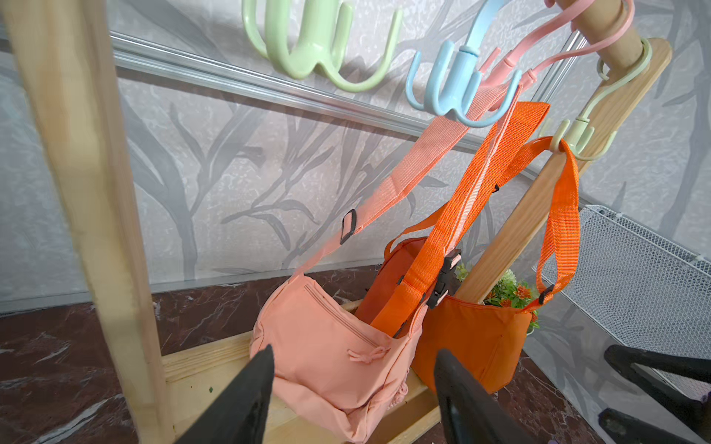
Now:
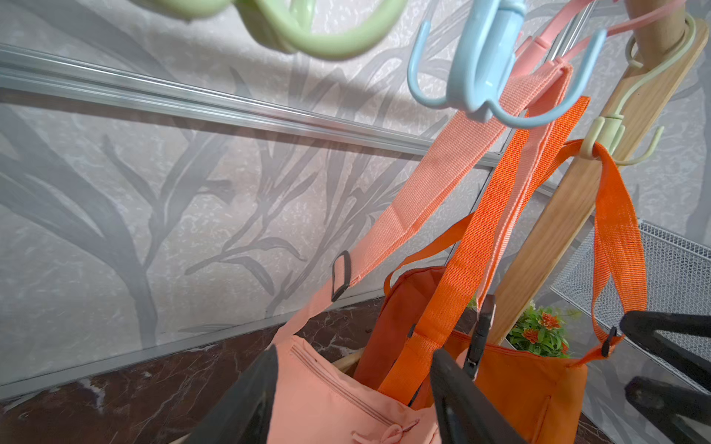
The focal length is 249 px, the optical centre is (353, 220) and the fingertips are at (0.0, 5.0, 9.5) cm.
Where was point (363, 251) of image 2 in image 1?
[366, 209]
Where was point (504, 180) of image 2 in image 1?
[479, 163]
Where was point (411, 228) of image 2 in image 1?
[401, 192]
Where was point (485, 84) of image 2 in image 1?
[450, 98]
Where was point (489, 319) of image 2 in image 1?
[451, 262]
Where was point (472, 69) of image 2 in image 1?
[437, 90]
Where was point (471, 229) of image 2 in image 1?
[453, 202]
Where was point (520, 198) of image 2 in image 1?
[481, 178]
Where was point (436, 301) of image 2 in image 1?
[421, 257]
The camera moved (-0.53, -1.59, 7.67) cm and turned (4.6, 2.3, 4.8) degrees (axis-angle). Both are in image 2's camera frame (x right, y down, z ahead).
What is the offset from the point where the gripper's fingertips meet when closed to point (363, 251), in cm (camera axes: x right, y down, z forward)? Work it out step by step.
Match in image 1: (366, 209)
Lens distortion: small, but non-square pixels can throw off triangulation
Estimated depth ≈ 22.6 cm
Right of the camera ≈ 0.9 cm
Down from the camera ≈ 2.6 cm
Offset = (right, down, depth) − fingertips = (0.9, 2.6, 22.6) − (0.0, 5.0, 9.5) = (0.9, -2.4, 13.1) cm
Between the fingers? no
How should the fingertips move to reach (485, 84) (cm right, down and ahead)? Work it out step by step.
Match in image 1: (450, 98)
Lens distortion: small
Without the rotation = (450, 98) rotated by (-4.6, -2.3, -4.8) degrees = (426, 117)
Parallax in x = 426 − 485 = -59 px
Pixels from centre = 426 − 353 = 73 px
Depth = (focal length × move right − pixels from centre × move ahead) ÷ parallax = (249 × (-0.53) − 73 × 7.67) ÷ (-59) = (-131.97 − 559.91) ÷ (-59) = -691.88 ÷ (-59) = 11.7 cm
Right of the camera ≈ 6.2 cm
Down from the camera ≈ -6.0 cm
Offset = (right, down, depth) − fingertips = (6.2, -6.0, 11.7) − (0.0, 5.0, 9.5) = (6.2, -11.0, 2.2) cm
Between the fingers? no
